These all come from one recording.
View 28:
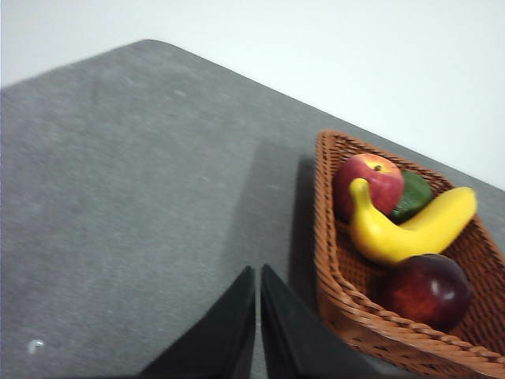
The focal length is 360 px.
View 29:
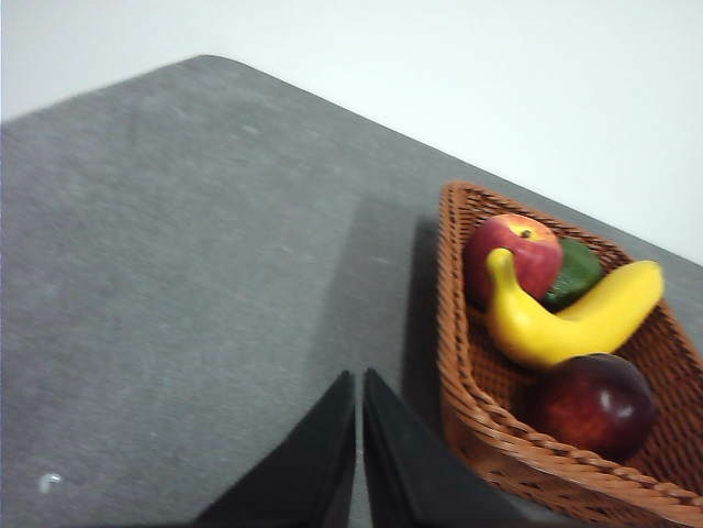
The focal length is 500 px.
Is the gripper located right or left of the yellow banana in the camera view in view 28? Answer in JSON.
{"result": "left"}
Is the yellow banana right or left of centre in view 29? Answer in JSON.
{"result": "right"}
